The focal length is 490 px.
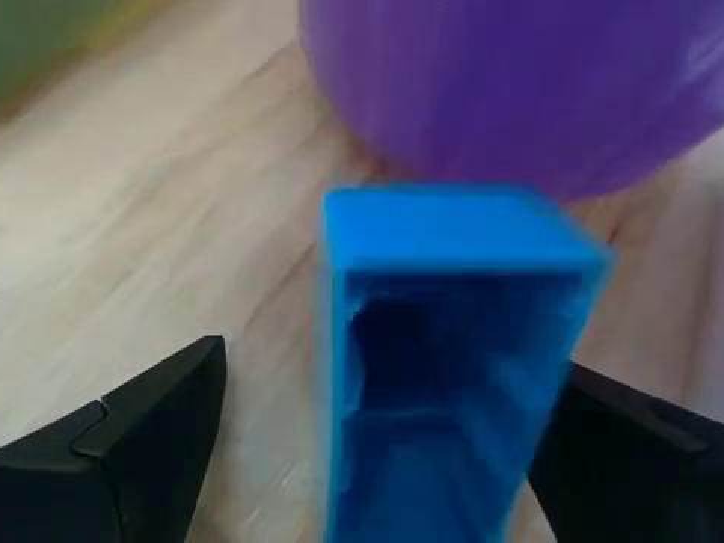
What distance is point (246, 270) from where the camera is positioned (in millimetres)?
126

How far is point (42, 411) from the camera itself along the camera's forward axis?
10.2 centimetres

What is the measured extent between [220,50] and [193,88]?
0.067 feet

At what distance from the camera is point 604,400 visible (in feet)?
0.249

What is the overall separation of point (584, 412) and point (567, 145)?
54 millimetres

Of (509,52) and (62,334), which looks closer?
(509,52)

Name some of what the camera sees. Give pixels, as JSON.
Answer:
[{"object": "blue brick", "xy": [453, 362]}]

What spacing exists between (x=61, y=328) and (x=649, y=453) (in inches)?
4.71

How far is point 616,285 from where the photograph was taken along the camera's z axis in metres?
0.139

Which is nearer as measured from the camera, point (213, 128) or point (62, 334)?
point (62, 334)

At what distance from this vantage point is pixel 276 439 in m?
0.107

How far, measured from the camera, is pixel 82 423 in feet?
0.205

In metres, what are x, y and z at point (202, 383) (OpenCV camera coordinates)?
(-0.029, 0.021, 0.087)

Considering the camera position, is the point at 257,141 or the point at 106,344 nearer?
the point at 106,344

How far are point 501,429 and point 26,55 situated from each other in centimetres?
16.8

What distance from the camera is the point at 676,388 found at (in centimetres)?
12.6

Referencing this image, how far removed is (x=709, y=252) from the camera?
0.149m

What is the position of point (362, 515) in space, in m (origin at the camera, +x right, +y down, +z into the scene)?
(0.000, 0.047, 0.093)
